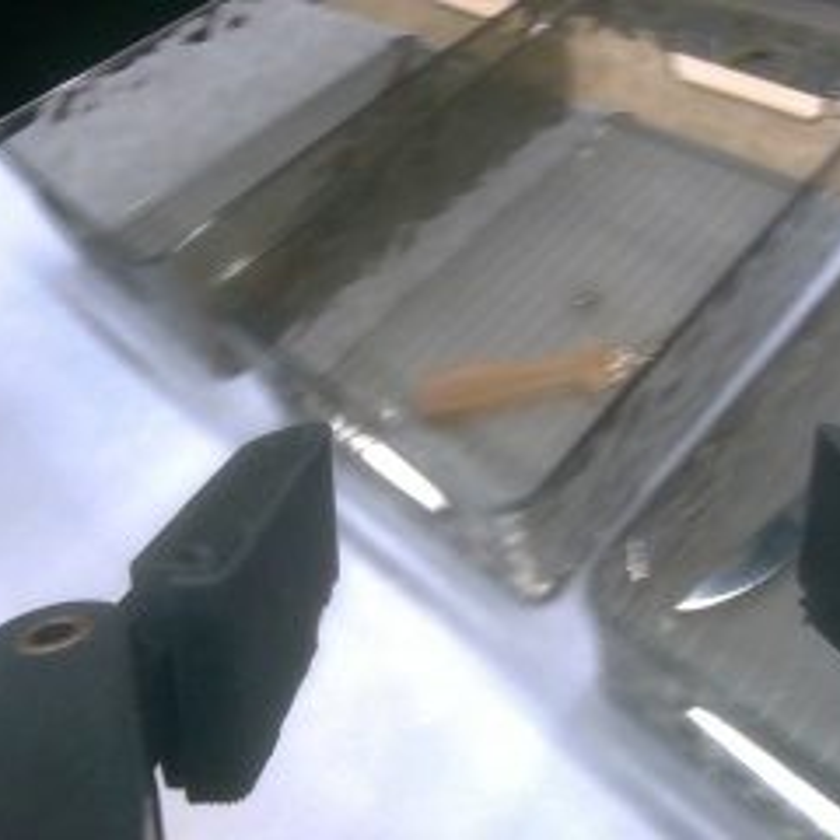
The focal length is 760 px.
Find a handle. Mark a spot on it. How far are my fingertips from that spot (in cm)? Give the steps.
Where the fingertips would meet: at (559, 465), depth ~ 11.2 cm
Handle: at (477, 386), depth ~ 31.9 cm
Ahead = object depth - fingertip depth = 31.9 - 11.2 = 20.7 cm
Right of the fingertips ~ -1.8 cm
Down from the fingertips ~ -2.1 cm
Total distance = sqrt(ahead**2 + right**2 + down**2) = sqrt(20.7**2 + (-1.8)**2 + (-2.1)**2) = 20.9 cm
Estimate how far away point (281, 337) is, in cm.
33.3
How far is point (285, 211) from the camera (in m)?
0.322
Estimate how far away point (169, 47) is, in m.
0.400
